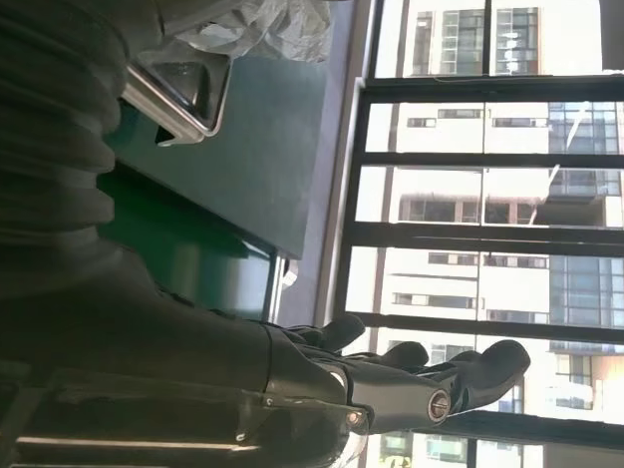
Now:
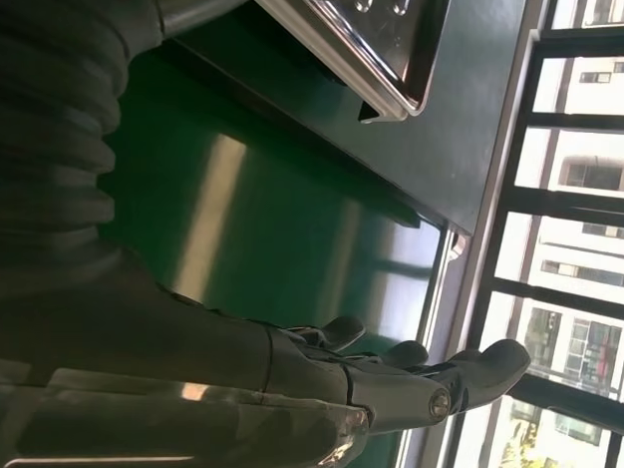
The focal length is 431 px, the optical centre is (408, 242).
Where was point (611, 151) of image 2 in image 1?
[440, 185]
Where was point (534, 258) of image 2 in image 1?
[384, 290]
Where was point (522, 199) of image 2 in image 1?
[365, 233]
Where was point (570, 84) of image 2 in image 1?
[398, 127]
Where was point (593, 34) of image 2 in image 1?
[411, 83]
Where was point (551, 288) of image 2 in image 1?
[403, 315]
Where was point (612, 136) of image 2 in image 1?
[442, 173]
